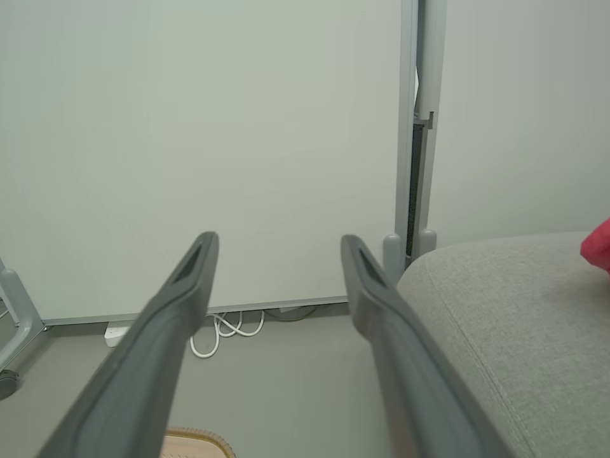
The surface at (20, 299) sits 73.5 cm from the camera.
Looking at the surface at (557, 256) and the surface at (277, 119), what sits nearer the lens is the surface at (557, 256).
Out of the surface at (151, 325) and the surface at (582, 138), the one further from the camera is the surface at (582, 138).
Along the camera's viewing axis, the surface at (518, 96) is 62.0 cm out.
